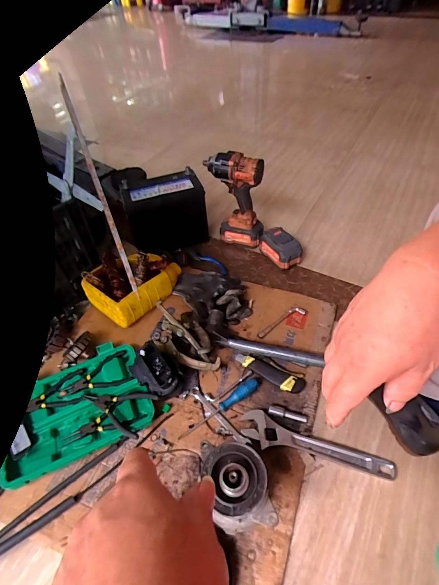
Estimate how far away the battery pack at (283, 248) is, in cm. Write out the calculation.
Edges: (263, 232), (299, 263)
True size across the view ≈ 14.1 cm
Size in the image = √((299 − 263)² + (263 − 232)²) = 48 px
Focal length ≈ 320 px
Depth = focal length × true size / size in the image = 320 × 14.1 / 48 = 94.0 cm
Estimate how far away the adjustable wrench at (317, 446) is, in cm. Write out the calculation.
Edges: (241, 419), (393, 480)
True size across the view ≈ 31.2 cm
Size in the image = √((393 − 241)² + (480 − 419)²) = 164 px
Depth = focal length × true size / size in the image = 320 × 31.2 / 164 = 60.9 cm
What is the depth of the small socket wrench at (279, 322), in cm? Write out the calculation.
Edges: (257, 335), (306, 310)
True size across the view ≈ 13.9 cm
Size in the image = √((306 − 257)² + (335 − 310)²) = 55 px
Depth = focal length × true size / size in the image = 320 × 13.9 / 55 = 80.9 cm
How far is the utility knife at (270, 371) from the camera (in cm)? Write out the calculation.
Edges: (235, 357), (303, 389)
True size across the view ≈ 16.9 cm
Size in the image = √((303 − 235)² + (389 − 357)²) = 75 px
Depth = focal length × true size / size in the image = 320 × 16.9 / 75 = 72.1 cm
